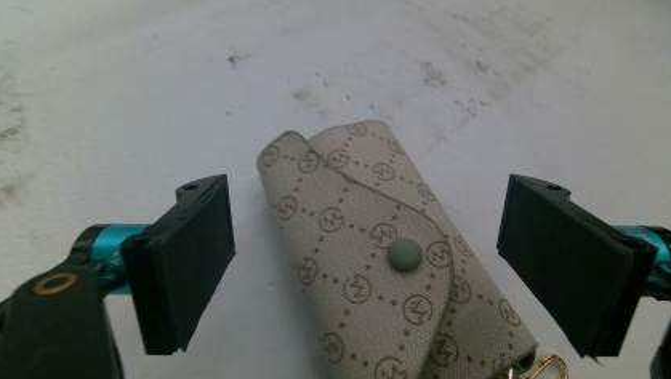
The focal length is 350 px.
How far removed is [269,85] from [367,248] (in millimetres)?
123

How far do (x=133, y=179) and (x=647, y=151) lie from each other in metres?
0.247

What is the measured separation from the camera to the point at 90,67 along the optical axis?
0.199 m

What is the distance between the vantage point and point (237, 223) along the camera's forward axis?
147 mm

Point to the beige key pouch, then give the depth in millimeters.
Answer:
(380, 263), 103 millimeters

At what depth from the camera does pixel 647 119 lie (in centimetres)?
18.3

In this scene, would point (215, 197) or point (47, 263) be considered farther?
point (47, 263)

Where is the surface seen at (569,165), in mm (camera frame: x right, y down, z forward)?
(112, -11, 165)

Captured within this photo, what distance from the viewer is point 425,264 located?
0.331 ft

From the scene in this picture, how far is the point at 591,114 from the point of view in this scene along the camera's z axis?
0.605 ft

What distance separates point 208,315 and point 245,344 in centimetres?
1.8

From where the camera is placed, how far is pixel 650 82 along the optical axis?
199mm

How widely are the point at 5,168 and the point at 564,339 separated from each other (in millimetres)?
248

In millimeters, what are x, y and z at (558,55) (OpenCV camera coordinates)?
(136, -82, 211)

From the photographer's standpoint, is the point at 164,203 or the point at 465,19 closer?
the point at 164,203

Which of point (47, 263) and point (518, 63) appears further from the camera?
point (518, 63)

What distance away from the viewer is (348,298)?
0.100 meters

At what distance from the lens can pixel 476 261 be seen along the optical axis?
0.317 ft
